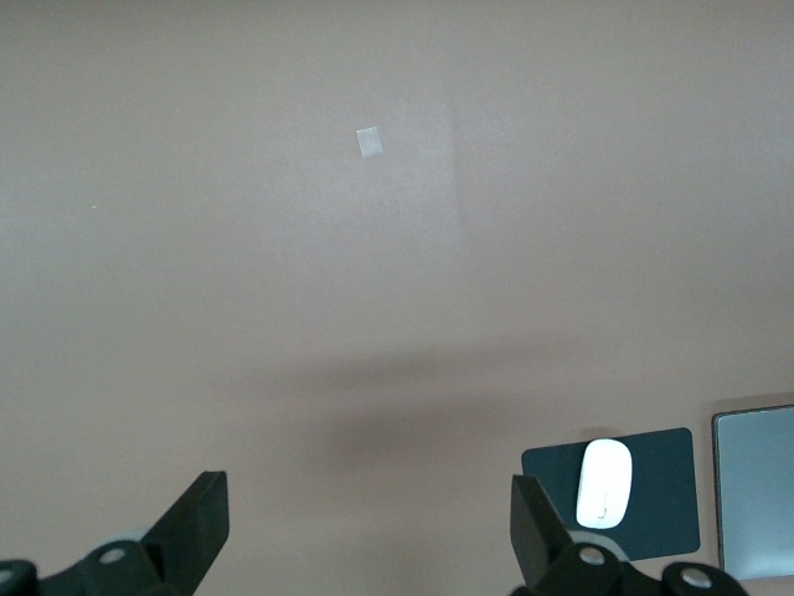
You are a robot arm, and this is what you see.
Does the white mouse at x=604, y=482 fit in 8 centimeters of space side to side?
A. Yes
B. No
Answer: A. Yes
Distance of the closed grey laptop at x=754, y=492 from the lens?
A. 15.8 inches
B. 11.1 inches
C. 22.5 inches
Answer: C. 22.5 inches
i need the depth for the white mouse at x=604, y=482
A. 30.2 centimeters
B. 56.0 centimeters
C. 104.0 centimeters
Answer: B. 56.0 centimeters
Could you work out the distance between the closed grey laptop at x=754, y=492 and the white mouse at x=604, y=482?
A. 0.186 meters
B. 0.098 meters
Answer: A. 0.186 meters
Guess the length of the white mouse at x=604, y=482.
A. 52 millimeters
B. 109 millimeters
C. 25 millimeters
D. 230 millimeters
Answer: B. 109 millimeters
